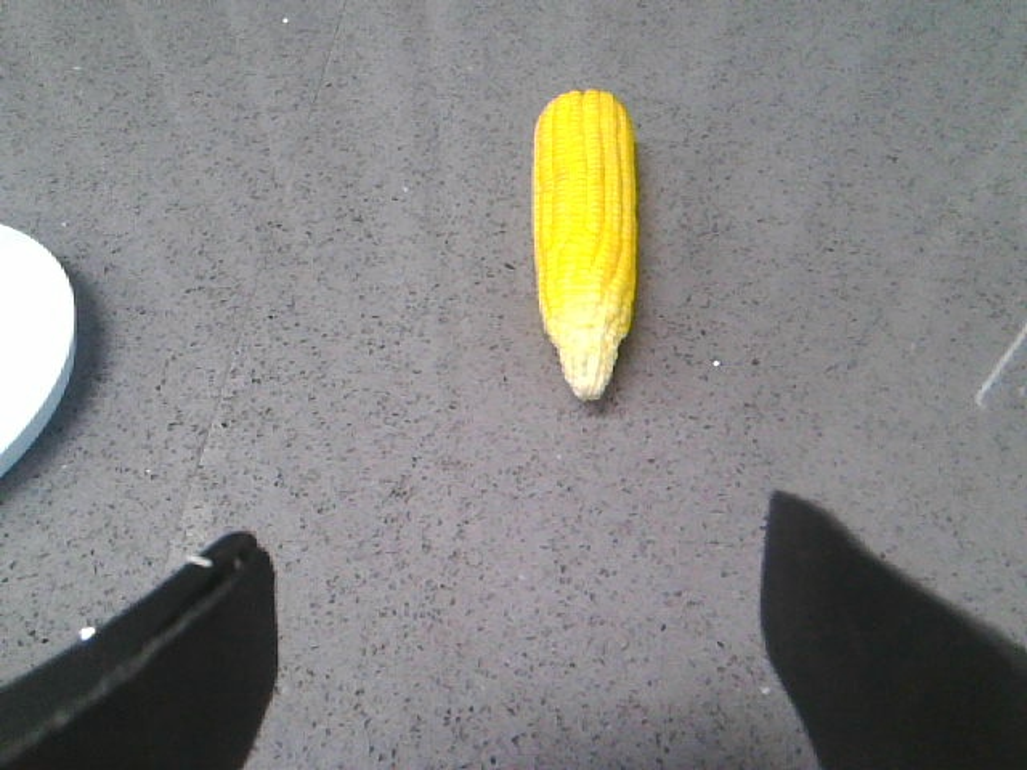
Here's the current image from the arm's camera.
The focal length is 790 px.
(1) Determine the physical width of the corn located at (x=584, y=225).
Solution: 1.8 inches.
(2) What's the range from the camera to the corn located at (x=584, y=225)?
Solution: 13.6 inches.
